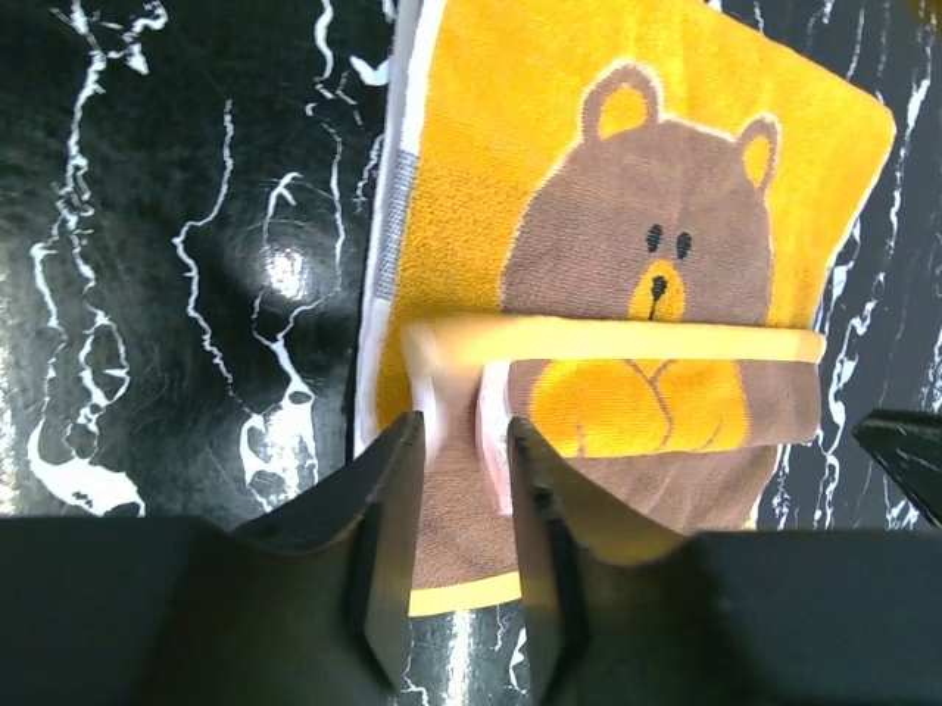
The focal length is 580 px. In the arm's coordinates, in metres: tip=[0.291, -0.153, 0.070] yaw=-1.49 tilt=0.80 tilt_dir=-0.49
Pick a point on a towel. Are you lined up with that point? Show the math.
Towel: pixel (636, 162)
Spot straight below the gripper: (388, 383)
Gap right in the image ≈ 0.102 m
Gap up in the image ≈ 0.079 m
Image right, in the arm's axes = (cos(yaw), sin(yaw)) = (cos(-1.49), sin(-1.49)) = (0.081, -0.997)
Image up, in the arm's axes = (-sin(yaw), cos(yaw)) = (0.997, 0.081)
Move = gap right · image right + gap up · image up = 0.102 · (0.081, -0.997) + 0.079 · (0.997, 0.081) = (0.087, -0.095) m
Target = tip + move = (0.291, -0.153) + (0.087, -0.095) = (0.378, -0.248) m
Length of the move = √(0.087² + (-0.095)²) = 0.129 m
Lined up (within 0.02 m)? 0.129 ≥ 0.02, so no
